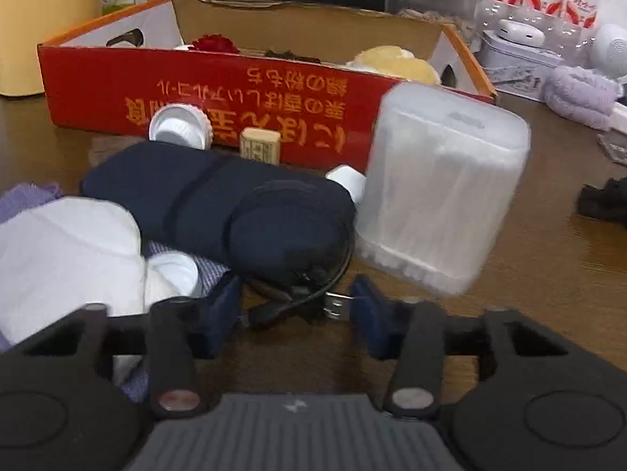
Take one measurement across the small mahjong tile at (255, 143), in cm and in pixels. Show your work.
Physical span: about 2.4 cm
Edges: (239, 141), (280, 148)
Span in the image = sqrt((280 - 239)^2 + (148 - 141)^2) = 42 px
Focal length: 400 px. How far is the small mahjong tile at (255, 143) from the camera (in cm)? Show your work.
Depth = focal length * physical span / span in the image = 400 * 2.4 / 42 = 22.9 cm
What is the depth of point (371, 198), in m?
0.176
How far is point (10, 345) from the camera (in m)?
0.125
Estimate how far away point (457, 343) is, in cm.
8.2
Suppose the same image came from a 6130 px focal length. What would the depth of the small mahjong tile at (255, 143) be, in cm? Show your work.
Depth = focal length * physical span / span in the image = 6130 * 2.4 / 42 = 350.3 cm
